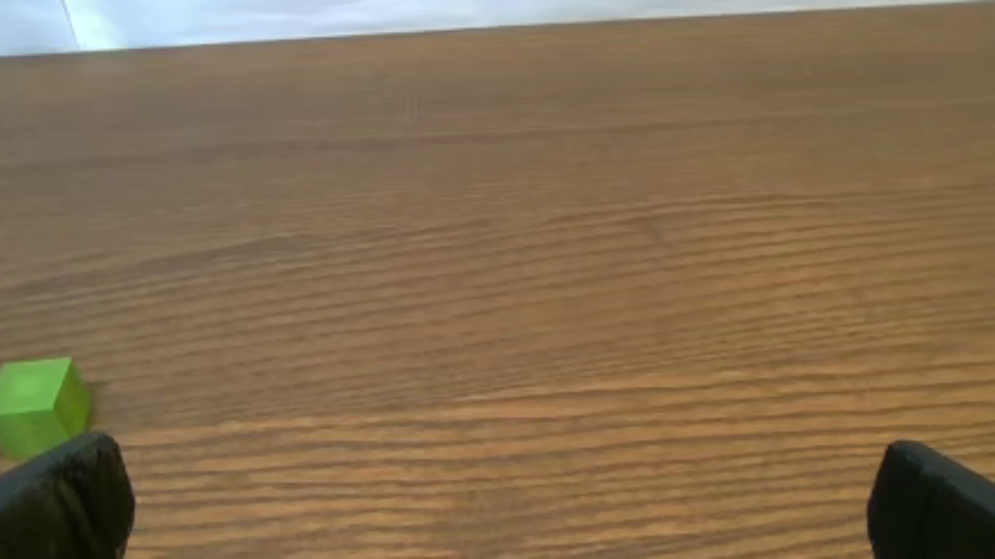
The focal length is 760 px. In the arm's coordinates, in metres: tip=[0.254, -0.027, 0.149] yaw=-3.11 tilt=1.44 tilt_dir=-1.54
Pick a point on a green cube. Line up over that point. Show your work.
Green cube: pixel (38, 404)
Where the gripper would land: below the image
Error right in the image: about -0.178 m
Error up in the image: about 0.131 m
Image right, in the arm's axes = (cos(yaw), sin(yaw)) = (cos(-3.11), sin(-3.11)) = (-1.000, -0.032)
Image up, in the arm's axes = (-sin(yaw), cos(yaw)) = (0.032, -1.000)
Move = error right * image right + error up * image up = -0.178 * (-1.000, -0.032) + 0.131 * (0.032, -1.000) = (0.182, -0.125) m
Goal = tip + move = (0.254, -0.027) + (0.182, -0.125) = (0.436, -0.152) m
Distance to move = sqrt(0.182^2 + (-0.125)^2) = 0.221 m
Lined up already (within 0.02 m)? 0.221 >= 0.02, so no
